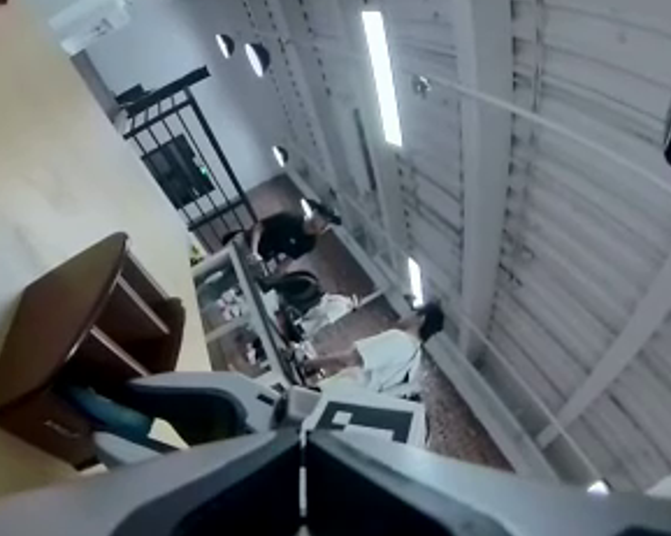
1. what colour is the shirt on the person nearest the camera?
white
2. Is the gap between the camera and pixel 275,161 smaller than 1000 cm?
Yep
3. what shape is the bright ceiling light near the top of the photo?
a long thin rectangle
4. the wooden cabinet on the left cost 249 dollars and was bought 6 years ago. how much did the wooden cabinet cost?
the wooden cabinet cost 249 dollars.
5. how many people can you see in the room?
two people
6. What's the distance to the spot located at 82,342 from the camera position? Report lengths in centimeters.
20 cm
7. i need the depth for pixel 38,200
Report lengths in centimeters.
35 cm
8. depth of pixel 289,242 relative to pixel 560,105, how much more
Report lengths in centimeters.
73 cm
